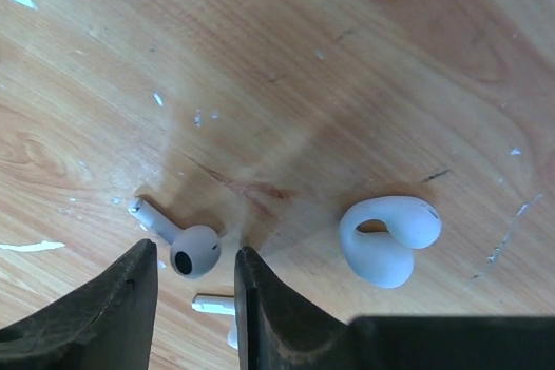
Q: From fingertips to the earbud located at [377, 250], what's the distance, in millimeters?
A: about 57 mm
